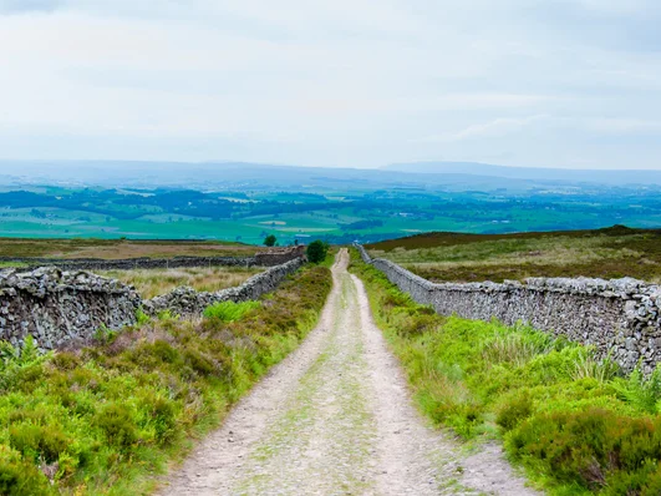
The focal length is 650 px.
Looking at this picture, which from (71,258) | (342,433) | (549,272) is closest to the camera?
(342,433)

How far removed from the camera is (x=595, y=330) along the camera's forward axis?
13.0 metres

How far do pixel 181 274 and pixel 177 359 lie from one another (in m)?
36.3

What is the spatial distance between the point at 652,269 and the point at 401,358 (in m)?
35.5

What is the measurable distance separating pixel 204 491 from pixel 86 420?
1.97 m

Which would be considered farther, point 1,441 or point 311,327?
point 311,327

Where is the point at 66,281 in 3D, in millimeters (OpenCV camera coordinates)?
(-5714, 716, 14131)

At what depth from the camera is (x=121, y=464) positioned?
8.03 m

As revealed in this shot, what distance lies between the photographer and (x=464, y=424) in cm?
1029

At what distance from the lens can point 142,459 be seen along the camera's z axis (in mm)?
8515

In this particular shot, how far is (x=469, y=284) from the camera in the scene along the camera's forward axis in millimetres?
25450

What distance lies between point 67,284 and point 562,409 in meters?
10.3

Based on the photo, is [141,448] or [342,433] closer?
[141,448]

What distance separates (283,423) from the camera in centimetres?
1170

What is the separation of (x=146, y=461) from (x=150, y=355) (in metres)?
4.36

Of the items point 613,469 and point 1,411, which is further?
point 1,411

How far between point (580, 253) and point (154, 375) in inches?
2603

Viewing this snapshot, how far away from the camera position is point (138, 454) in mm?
8532

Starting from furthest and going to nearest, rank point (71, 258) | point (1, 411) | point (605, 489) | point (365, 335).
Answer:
point (71, 258) → point (365, 335) → point (1, 411) → point (605, 489)

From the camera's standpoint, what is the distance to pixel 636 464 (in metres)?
6.43

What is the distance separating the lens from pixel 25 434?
7.39m

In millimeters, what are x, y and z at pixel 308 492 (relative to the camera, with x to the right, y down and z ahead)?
(-273, 2989, 7916)

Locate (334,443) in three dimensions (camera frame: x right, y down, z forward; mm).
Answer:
(60, 3109, 10328)
